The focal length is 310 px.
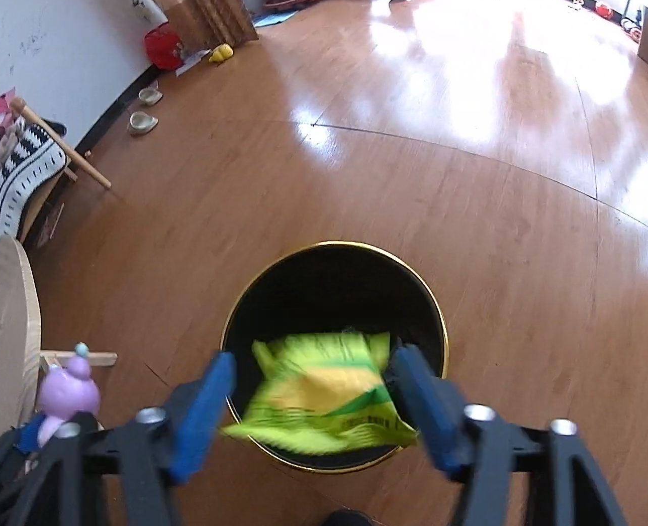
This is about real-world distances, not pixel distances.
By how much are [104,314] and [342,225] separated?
751mm

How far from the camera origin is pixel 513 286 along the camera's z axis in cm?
50.5

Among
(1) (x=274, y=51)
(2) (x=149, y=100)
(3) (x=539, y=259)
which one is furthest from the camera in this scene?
(2) (x=149, y=100)

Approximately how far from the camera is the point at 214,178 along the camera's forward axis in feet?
2.81

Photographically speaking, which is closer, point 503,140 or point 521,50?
point 503,140

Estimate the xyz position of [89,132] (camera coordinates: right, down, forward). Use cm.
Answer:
(-147.8, -85.9, 141.2)

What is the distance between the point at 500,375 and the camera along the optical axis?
0.45m

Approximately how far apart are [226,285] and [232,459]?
1.253ft

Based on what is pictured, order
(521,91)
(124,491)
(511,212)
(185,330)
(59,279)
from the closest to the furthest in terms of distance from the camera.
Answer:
1. (124,491)
2. (511,212)
3. (185,330)
4. (521,91)
5. (59,279)

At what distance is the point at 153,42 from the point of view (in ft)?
4.63

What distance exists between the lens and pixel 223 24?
1.25m

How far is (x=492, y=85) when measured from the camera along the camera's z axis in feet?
2.49

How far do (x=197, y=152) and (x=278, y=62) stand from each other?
571 mm

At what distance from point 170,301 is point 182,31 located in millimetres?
1746

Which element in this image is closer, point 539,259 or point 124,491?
point 124,491

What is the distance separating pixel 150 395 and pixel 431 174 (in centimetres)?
84.2

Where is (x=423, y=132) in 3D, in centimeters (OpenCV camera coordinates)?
(25.9, -34.3, 72.8)

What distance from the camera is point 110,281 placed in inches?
32.06

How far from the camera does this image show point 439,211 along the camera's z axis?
0.62 m

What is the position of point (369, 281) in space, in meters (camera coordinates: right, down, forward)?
(0.058, 0.023, 0.390)

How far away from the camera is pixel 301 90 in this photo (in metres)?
0.96

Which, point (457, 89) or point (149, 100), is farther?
point (149, 100)

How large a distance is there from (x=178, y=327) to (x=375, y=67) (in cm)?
103.4
